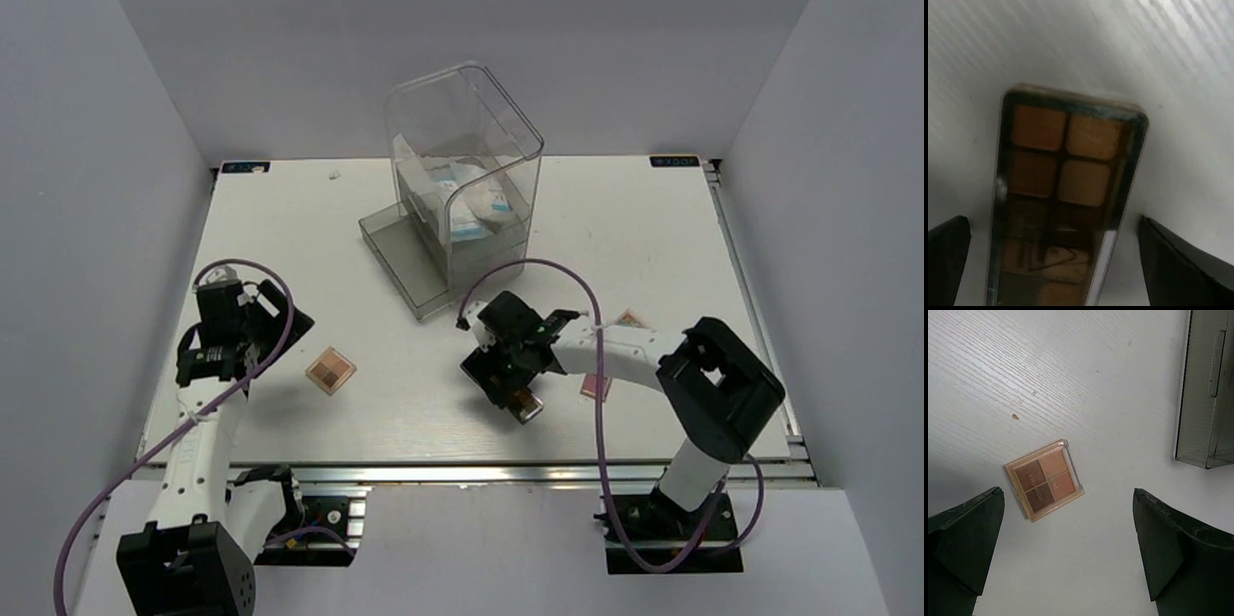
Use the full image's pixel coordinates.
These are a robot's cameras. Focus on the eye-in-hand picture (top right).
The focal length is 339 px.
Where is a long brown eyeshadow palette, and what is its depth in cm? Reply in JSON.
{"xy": [1068, 147], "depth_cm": 12.8}
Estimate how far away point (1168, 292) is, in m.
0.11
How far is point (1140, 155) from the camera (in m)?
0.13
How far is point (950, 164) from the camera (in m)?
0.14
